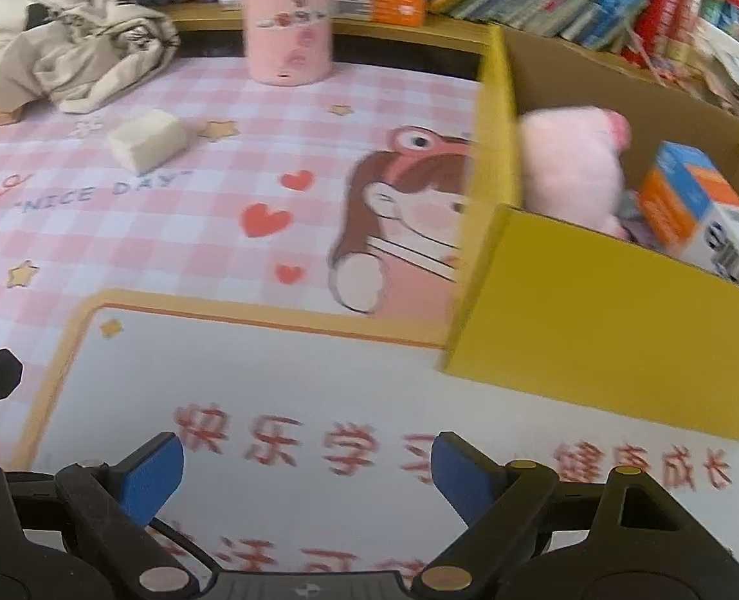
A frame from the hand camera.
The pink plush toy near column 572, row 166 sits 21.6 centimeters from the camera.
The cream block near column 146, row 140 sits 32.8 centimeters from the camera.
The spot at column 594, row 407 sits 25.3 centimeters from the camera.
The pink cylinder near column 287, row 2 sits 36.9 centimeters from the camera.
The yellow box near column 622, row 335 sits 20.0 centimeters from the camera.
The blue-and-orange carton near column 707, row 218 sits 23.2 centimeters from the camera.
